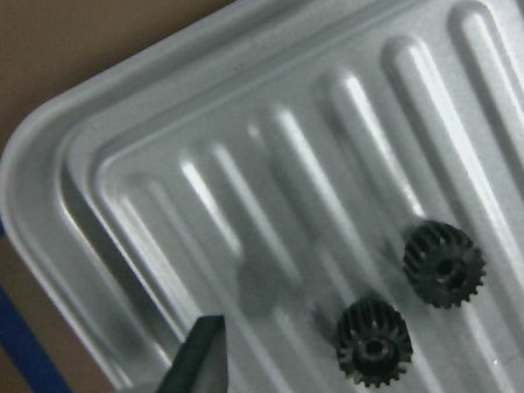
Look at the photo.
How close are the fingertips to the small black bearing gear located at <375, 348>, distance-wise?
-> 0.6 centimetres
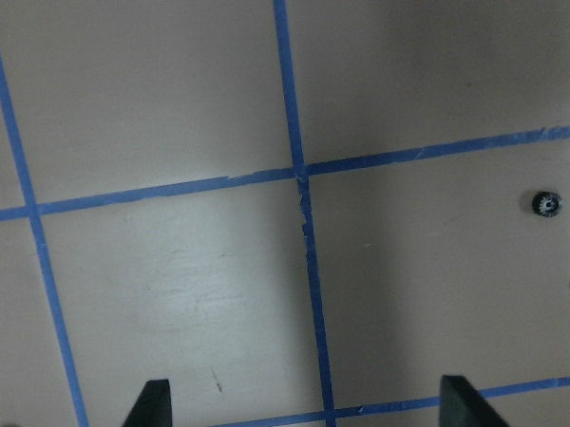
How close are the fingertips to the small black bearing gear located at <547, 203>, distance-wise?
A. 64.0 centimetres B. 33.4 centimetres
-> B. 33.4 centimetres
